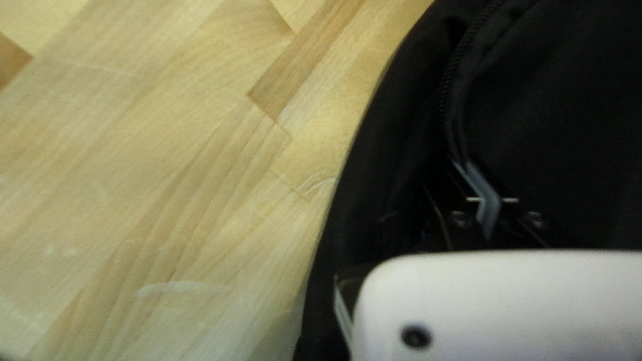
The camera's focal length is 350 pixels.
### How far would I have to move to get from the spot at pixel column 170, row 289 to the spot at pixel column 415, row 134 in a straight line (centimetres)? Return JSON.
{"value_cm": 12.8}

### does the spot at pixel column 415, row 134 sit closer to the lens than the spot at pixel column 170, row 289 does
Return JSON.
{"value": false}

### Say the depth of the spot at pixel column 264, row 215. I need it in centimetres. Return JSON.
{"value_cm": 15.8}

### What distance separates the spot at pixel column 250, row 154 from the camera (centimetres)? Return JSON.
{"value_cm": 14.7}

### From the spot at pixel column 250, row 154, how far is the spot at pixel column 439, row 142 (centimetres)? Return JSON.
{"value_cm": 8.7}

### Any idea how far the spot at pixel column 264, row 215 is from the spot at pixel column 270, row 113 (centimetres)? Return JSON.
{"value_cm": 4.6}

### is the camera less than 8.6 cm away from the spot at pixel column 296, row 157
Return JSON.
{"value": false}

